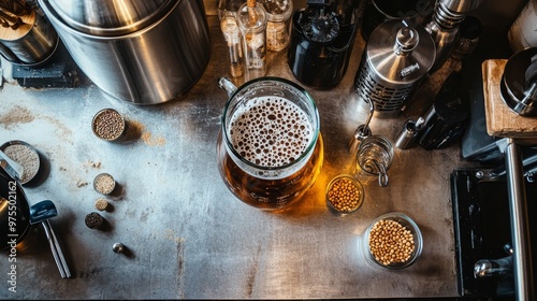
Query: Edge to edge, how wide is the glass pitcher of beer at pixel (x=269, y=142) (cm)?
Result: 14.9
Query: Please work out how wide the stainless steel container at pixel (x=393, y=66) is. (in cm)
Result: 9.1
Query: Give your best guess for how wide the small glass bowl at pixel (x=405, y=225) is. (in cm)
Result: 9.0
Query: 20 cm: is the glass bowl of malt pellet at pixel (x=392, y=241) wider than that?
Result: No
